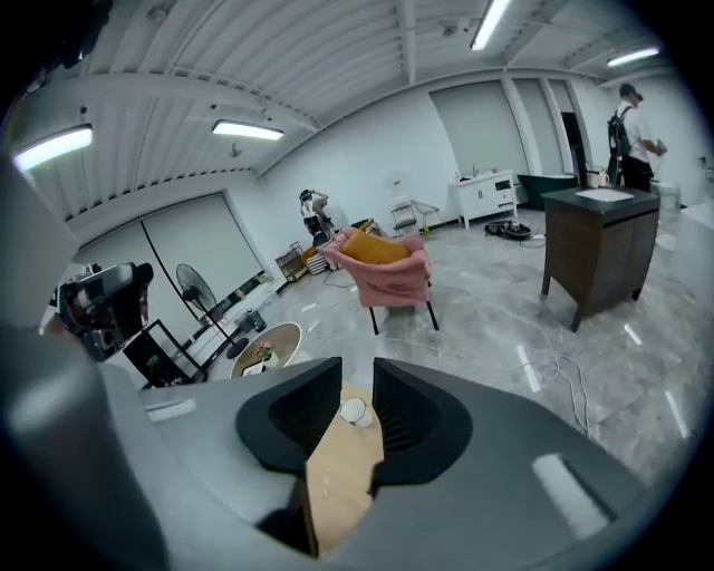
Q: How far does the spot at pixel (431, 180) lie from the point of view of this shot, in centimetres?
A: 304.0 centimetres.
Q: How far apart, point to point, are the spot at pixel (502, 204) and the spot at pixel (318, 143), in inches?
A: 160.0 inches.
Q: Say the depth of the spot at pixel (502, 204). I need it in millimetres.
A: 2417 millimetres.
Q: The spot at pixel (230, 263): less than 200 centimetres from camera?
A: Nope.
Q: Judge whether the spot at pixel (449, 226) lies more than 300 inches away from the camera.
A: Nope.
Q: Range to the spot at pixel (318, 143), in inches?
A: 126.5 inches.
